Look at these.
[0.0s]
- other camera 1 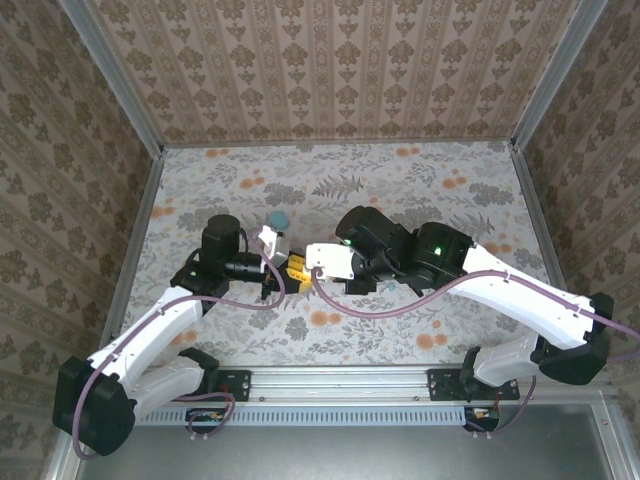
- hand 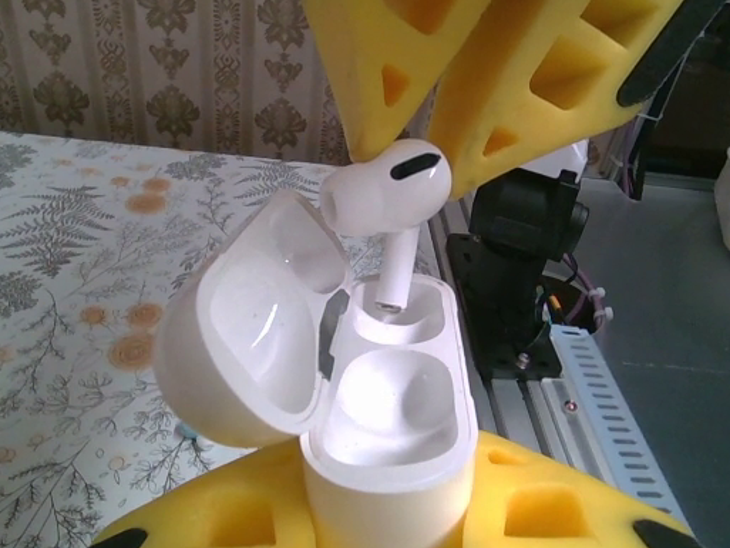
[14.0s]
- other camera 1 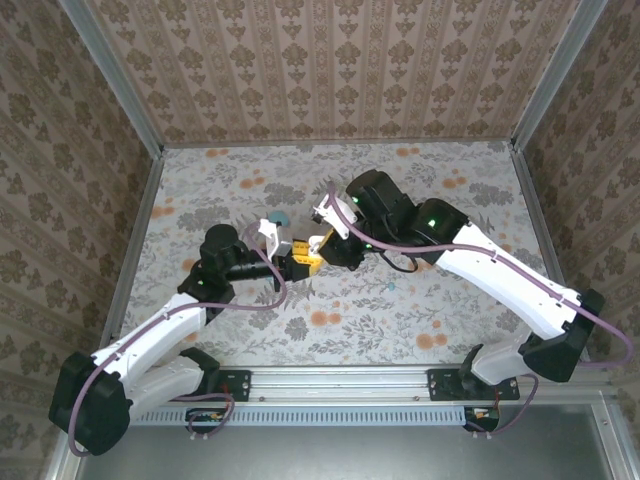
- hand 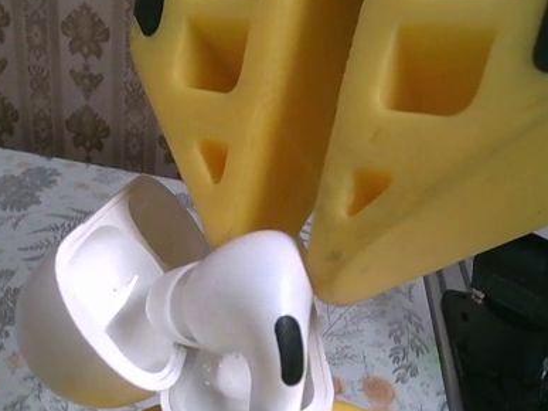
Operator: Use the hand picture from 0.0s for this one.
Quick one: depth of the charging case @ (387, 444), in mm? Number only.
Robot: 67
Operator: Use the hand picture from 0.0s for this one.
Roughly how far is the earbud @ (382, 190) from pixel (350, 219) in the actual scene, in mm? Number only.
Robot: 7
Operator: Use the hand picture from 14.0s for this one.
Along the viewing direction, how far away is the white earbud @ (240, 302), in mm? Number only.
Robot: 61
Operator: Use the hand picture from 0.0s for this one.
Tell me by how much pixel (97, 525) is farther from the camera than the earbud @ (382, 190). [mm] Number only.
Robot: 228
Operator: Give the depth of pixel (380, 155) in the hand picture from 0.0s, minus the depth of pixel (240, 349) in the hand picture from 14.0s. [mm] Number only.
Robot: 30
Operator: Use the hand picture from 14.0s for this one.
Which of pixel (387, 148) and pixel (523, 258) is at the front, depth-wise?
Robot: pixel (387, 148)
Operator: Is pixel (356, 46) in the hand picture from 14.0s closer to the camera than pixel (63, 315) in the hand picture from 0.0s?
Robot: Yes.
